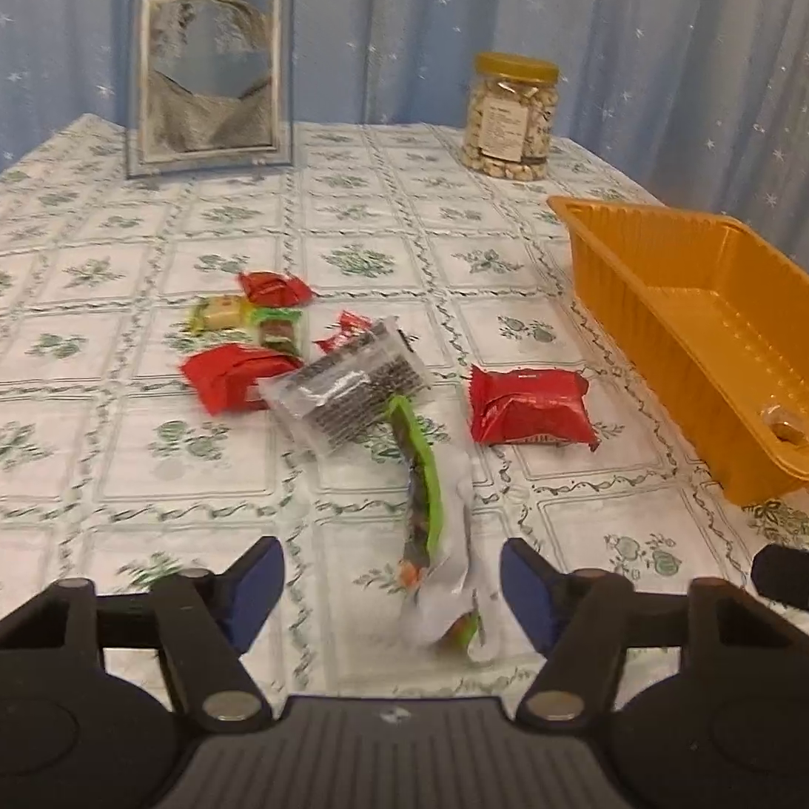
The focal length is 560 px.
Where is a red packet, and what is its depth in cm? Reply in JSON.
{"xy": [521, 404], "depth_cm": 25.7}
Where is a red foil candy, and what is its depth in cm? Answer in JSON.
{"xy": [279, 291], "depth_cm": 33.9}
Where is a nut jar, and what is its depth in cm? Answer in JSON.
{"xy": [513, 90], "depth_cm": 50.9}
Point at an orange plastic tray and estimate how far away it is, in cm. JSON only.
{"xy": [723, 324], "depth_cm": 39.1}
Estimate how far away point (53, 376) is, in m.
0.279
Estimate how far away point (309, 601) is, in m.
0.202
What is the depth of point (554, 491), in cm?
25.2
